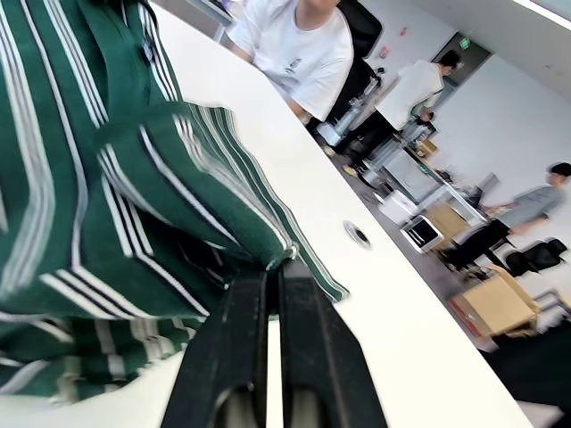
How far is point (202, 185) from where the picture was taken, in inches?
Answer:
about 3.8 inches
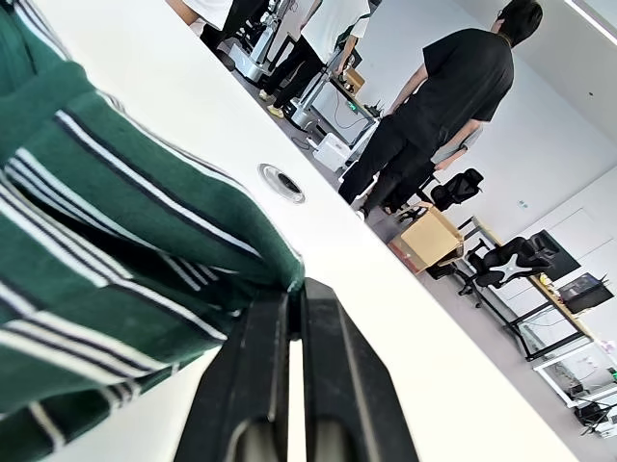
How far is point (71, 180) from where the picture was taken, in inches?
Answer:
about 3.7 inches
